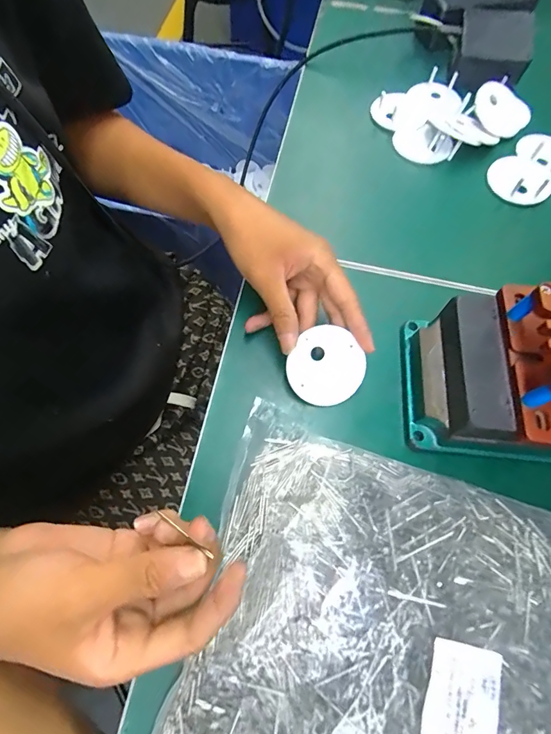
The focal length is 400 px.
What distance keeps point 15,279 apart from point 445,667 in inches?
12.38

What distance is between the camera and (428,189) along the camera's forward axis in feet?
1.524

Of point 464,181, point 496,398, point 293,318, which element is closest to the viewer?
point 496,398

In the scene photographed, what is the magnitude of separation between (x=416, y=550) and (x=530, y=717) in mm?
100

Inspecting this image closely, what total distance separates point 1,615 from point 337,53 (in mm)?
626

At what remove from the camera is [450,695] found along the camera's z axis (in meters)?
0.219

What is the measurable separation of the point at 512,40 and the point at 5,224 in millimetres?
556

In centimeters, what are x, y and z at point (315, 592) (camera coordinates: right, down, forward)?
(2.5, 14.2, 26.1)

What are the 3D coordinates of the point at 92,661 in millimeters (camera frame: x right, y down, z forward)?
(-86, 137, 191)

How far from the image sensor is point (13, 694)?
24.8 centimetres

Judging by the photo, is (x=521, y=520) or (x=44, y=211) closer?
(x=44, y=211)

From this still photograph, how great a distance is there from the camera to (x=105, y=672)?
193mm

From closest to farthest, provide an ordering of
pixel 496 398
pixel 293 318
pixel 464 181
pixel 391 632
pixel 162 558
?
pixel 162 558, pixel 391 632, pixel 496 398, pixel 293 318, pixel 464 181

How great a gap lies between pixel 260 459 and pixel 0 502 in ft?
0.571

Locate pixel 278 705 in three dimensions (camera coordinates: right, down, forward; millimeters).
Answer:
(1, 191, 237)

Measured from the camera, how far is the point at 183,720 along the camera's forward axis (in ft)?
0.792

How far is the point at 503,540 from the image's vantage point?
272mm

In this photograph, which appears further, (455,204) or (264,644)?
(455,204)

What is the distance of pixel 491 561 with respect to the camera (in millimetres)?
267

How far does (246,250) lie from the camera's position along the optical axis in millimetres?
306

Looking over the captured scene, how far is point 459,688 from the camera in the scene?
221mm

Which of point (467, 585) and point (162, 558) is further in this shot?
point (467, 585)

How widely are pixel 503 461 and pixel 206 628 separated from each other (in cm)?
23.9
